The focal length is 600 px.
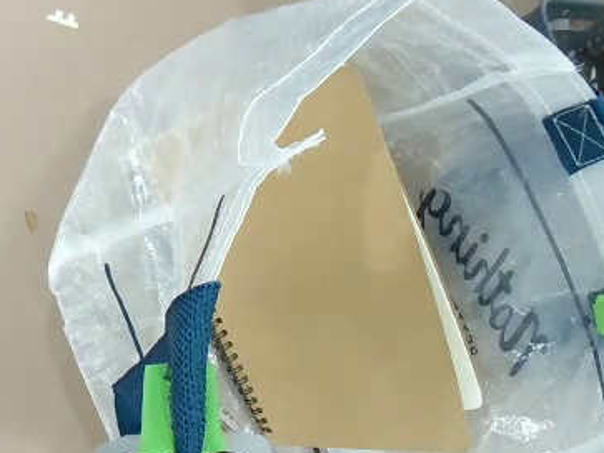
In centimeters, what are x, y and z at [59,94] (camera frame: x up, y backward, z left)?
(8.7, -35.6, 15.3)

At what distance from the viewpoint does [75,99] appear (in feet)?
1.184

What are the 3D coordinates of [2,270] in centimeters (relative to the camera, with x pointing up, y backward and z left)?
(-2.5, -32.4, 17.7)

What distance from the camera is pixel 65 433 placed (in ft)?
1.065

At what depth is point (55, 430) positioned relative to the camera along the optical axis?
322 millimetres

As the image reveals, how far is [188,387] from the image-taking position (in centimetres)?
12.7

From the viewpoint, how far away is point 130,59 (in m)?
0.382

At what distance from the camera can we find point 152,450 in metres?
0.115

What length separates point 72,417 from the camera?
0.328m

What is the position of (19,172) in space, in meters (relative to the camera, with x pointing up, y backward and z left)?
(0.035, -0.338, 0.171)

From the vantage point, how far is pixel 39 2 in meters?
0.358

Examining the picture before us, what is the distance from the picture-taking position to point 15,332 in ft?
1.055
